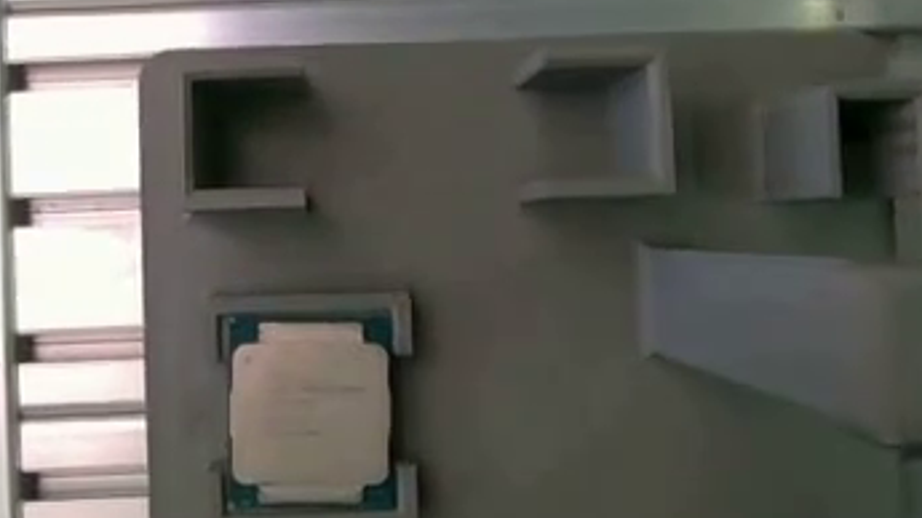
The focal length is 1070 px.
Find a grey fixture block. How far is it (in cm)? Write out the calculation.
Location: (915, 351)
Opposite edges: (837, 423), (843, 261)
Size in the image = sqrt((843 - 837)^2 + (423 - 261)^2) = 162 px
Real size ≈ 2.7 cm
Depth = focal length * real size / size in the image = 1070 * 2.7 / 162 = 17.8 cm
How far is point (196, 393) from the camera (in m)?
0.302
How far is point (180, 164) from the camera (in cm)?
26.5
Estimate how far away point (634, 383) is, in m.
0.304
